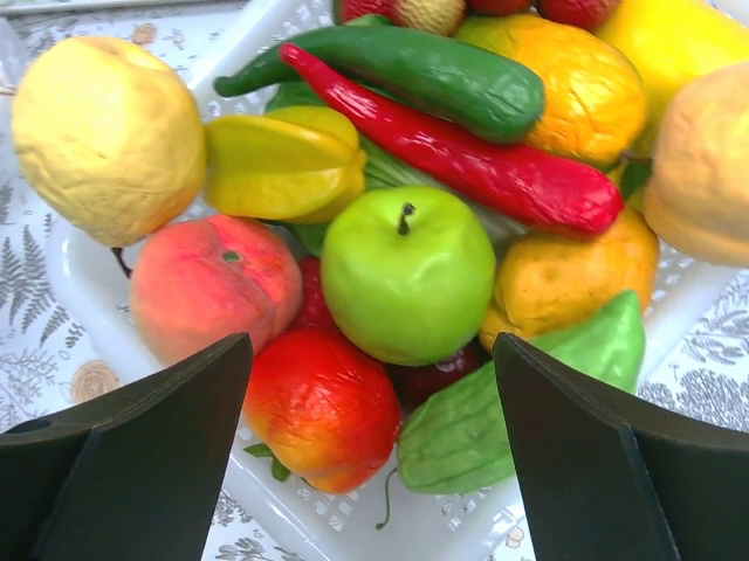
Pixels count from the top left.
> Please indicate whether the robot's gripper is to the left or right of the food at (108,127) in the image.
Right
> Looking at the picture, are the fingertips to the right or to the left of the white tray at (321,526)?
Right
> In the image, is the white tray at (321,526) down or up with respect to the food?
Down
